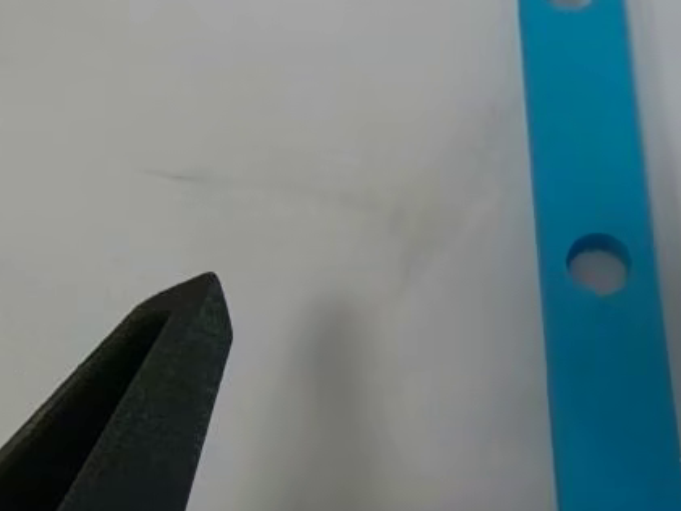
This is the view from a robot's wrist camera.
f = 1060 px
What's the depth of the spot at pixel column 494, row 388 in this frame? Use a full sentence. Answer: In this image, the depth of the spot at pixel column 494, row 388 is roughly 6.3 in.
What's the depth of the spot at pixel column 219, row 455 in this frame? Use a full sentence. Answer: In this image, the depth of the spot at pixel column 219, row 455 is roughly 6.5 in.
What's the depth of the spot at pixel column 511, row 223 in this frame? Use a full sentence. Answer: In this image, the depth of the spot at pixel column 511, row 223 is roughly 6.7 in.
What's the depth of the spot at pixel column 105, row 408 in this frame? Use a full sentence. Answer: In this image, the depth of the spot at pixel column 105, row 408 is roughly 4.3 in.
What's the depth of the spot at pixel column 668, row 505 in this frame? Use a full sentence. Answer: In this image, the depth of the spot at pixel column 668, row 505 is roughly 5.6 in.
